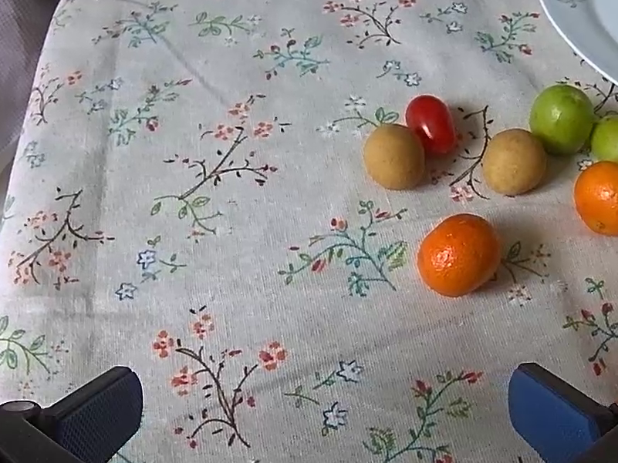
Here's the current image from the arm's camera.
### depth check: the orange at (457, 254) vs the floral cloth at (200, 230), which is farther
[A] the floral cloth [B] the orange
[A] the floral cloth

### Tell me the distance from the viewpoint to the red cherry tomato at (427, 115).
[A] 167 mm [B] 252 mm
[B] 252 mm

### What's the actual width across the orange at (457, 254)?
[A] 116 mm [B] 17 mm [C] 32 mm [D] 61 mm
[C] 32 mm

